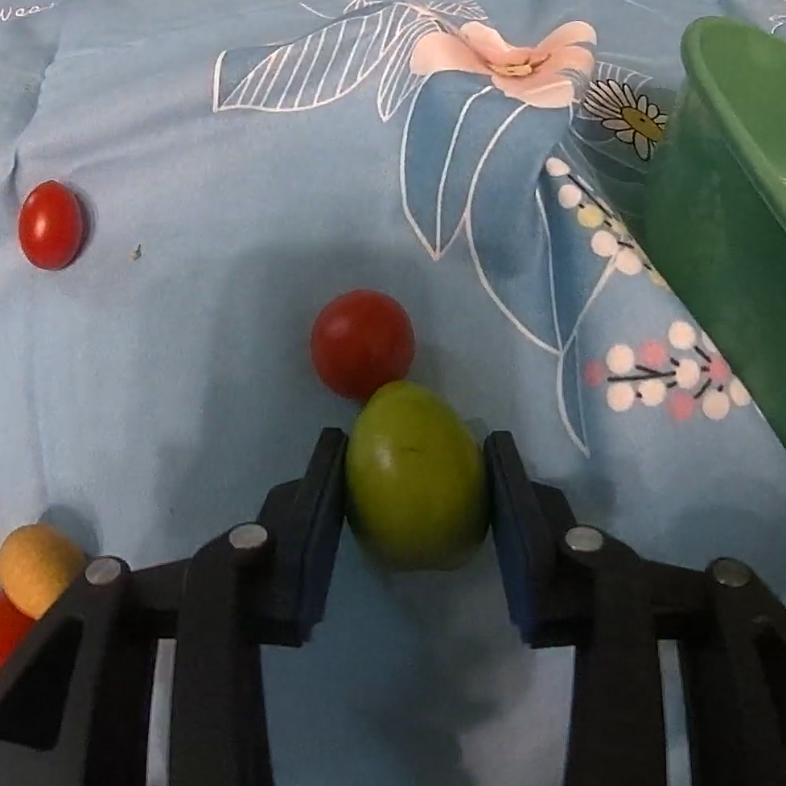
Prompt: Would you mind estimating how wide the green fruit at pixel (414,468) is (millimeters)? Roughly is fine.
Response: Around 29 mm.

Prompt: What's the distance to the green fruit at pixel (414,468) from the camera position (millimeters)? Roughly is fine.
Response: Around 97 mm.

